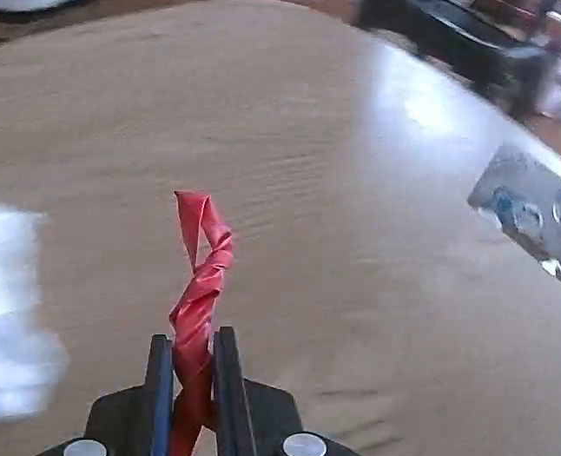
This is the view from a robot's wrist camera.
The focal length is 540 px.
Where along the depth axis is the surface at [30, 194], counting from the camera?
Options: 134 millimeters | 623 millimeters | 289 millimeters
289 millimeters
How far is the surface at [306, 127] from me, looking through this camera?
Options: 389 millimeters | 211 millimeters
389 millimeters
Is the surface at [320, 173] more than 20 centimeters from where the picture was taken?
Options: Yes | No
Yes
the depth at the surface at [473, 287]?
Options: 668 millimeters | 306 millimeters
306 millimeters
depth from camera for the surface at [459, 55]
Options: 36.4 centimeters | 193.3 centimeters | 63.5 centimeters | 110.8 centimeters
110.8 centimeters
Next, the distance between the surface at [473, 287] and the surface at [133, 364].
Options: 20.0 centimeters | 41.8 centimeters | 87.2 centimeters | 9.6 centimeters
20.0 centimeters
